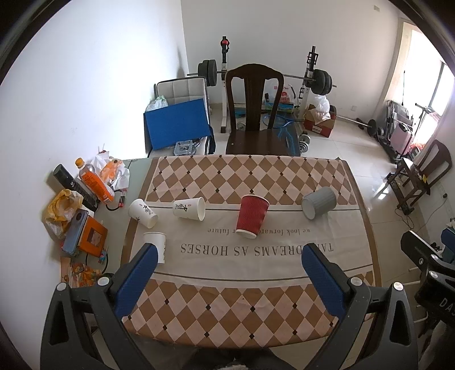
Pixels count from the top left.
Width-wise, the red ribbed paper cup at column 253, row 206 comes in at seven centimetres.
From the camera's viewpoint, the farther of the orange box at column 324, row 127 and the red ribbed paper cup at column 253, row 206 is the orange box.
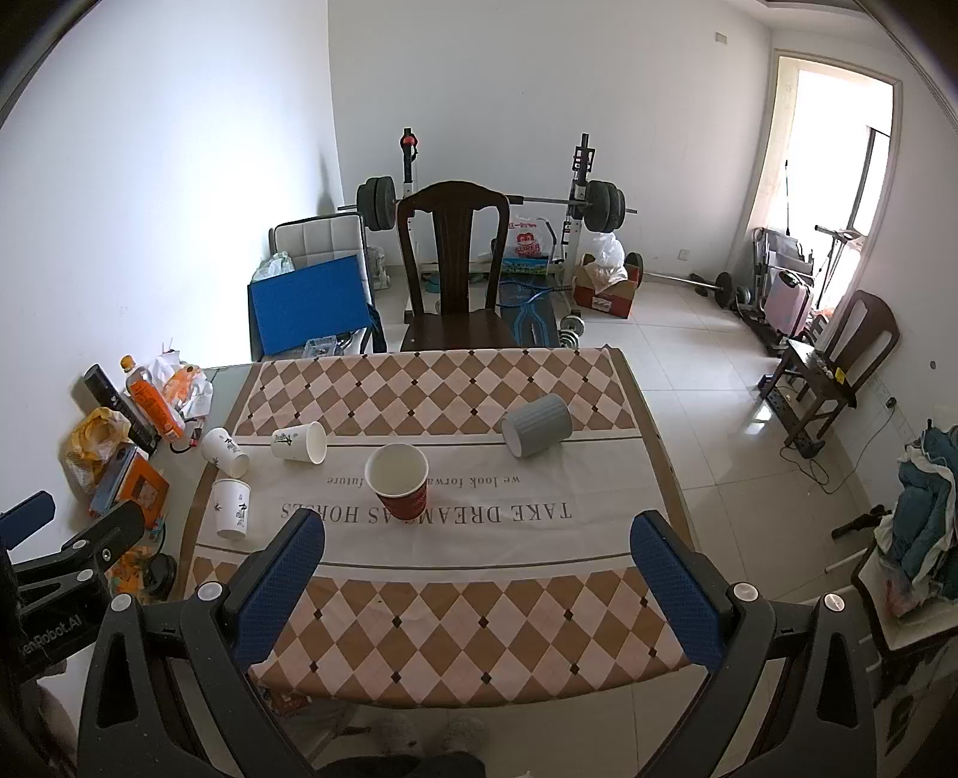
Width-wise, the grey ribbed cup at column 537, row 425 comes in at eight centimetres.
